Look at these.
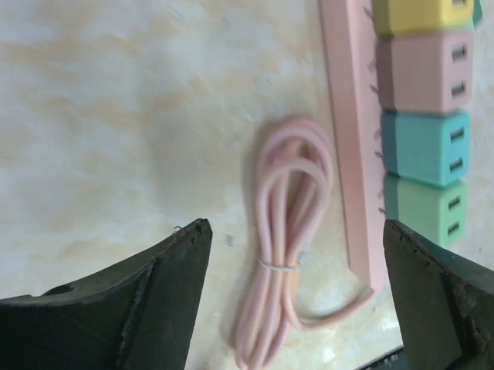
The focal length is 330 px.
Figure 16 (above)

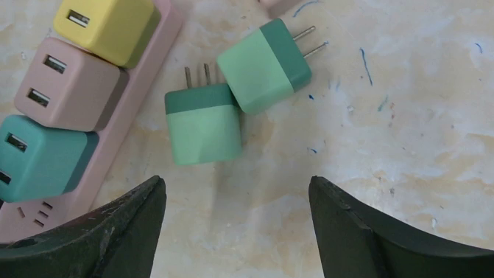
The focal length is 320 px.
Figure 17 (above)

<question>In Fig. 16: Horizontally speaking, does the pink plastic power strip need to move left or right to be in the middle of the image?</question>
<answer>Left</answer>
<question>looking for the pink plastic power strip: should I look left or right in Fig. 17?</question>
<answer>Left</answer>
